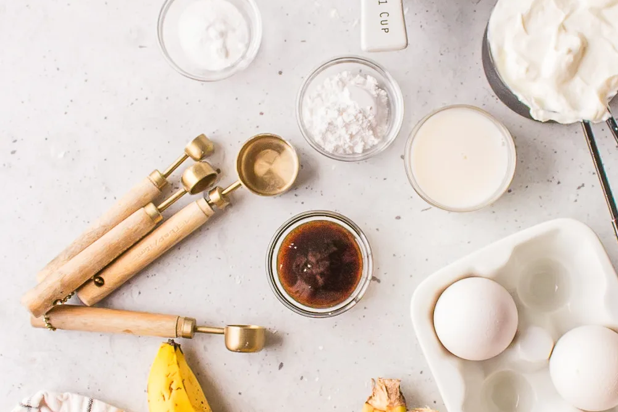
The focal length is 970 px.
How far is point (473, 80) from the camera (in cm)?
58.3
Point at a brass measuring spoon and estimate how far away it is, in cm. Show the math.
Pixel: (149, 325)
Edge pixels: (33, 316), (265, 338)
Span in the image = √((265 − 33)² + (338 − 316)²) = 233 px
Actual span ≈ 13.5 cm
Depth = focal length × actual span ÷ span in the image = 970 × 13.5 ÷ 233 = 56.2 cm
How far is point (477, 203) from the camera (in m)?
0.561
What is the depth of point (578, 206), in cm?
58.0
